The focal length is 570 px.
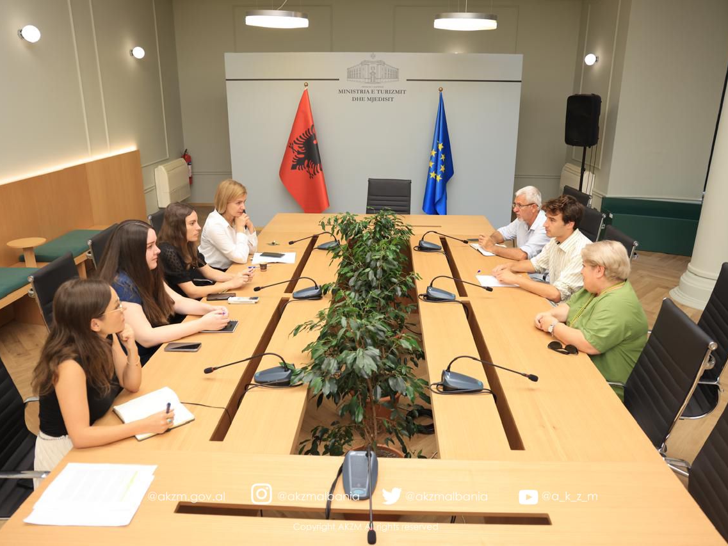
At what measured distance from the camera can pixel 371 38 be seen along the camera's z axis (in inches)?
320

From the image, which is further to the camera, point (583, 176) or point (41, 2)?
point (583, 176)

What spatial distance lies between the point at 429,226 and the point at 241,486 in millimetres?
3688

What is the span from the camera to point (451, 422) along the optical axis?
207cm

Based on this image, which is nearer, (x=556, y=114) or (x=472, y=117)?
(x=472, y=117)

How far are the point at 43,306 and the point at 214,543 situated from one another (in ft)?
5.66

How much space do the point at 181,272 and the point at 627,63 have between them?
5.54 m

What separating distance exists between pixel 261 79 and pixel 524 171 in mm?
4058

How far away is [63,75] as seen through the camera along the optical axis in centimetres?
552

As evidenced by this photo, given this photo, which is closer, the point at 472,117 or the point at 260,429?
the point at 260,429

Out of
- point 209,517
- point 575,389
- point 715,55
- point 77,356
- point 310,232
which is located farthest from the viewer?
point 715,55

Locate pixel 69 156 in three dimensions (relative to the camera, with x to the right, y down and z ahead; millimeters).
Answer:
(-2903, -1149, 5661)

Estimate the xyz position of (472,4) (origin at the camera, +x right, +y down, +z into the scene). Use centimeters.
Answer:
(148, -367, 785)

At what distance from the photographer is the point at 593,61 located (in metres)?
7.17

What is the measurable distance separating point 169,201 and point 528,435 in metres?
6.82

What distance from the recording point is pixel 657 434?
226 cm

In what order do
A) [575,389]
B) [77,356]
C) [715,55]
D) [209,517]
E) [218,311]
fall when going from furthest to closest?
[715,55] > [218,311] > [575,389] > [77,356] > [209,517]

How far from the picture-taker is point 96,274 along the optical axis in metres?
2.77

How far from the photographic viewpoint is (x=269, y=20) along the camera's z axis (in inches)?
180

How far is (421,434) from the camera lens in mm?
3153

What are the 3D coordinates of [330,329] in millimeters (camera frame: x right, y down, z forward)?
(-143, 245, 2469)

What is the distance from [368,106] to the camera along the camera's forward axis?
274 inches

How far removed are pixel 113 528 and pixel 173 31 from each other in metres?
8.14
